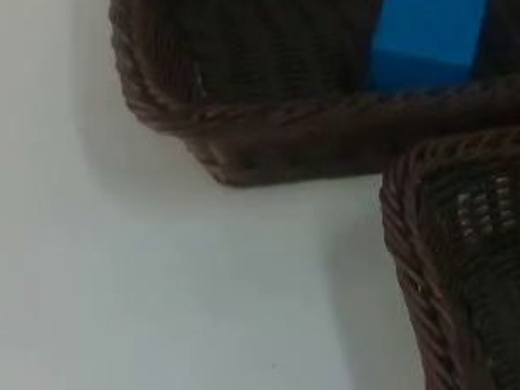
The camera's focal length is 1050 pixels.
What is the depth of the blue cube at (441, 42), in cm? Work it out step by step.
Actual size ≈ 5.1 cm
Opposite edges: (374, 30), (479, 50)
Apparent size = √((479 - 374)² + (50 - 30)²) = 107 px
Distance = focal length · actual size / apparent size = 1050 · 5.1 / 107 = 50.0 cm
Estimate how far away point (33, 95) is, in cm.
56.7
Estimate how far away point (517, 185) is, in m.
0.486
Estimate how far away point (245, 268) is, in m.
0.505
